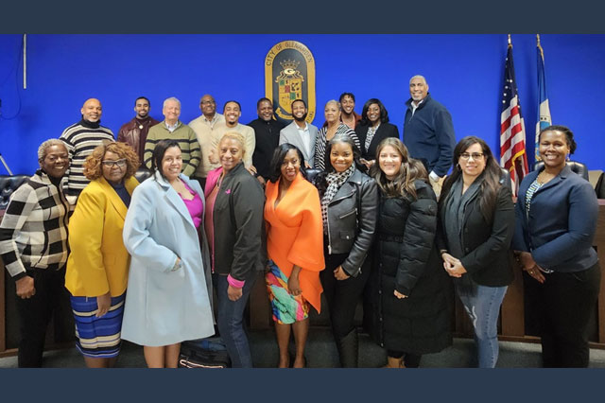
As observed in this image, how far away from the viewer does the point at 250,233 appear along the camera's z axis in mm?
2016

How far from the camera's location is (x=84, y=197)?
1.94m

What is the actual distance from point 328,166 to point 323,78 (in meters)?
3.06

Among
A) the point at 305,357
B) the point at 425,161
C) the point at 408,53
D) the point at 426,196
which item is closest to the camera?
the point at 426,196

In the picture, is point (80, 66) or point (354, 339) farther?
point (80, 66)

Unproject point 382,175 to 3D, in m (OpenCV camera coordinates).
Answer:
(0.46, -0.15, 2.18)

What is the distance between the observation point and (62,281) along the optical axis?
2.30 metres

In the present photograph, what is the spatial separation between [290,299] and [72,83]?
186 inches

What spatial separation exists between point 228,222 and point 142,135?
2410 mm

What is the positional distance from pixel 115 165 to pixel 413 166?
5.24 ft

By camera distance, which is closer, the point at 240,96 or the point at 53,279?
the point at 53,279

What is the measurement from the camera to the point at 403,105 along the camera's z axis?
5027 mm

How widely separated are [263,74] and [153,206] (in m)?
3.47

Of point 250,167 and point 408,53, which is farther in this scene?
point 408,53

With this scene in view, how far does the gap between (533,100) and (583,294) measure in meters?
3.74

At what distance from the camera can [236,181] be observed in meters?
2.05

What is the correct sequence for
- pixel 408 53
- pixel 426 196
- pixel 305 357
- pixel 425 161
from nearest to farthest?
pixel 426 196 → pixel 305 357 → pixel 425 161 → pixel 408 53

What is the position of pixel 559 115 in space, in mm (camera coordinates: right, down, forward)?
(3297, -1099, 4910)

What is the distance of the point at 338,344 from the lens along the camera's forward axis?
227cm

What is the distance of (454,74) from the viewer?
4902 millimetres

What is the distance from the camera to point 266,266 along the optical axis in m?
2.25

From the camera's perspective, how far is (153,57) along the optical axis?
5023mm

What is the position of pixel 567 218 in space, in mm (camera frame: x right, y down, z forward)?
(1390, 87, 2004)
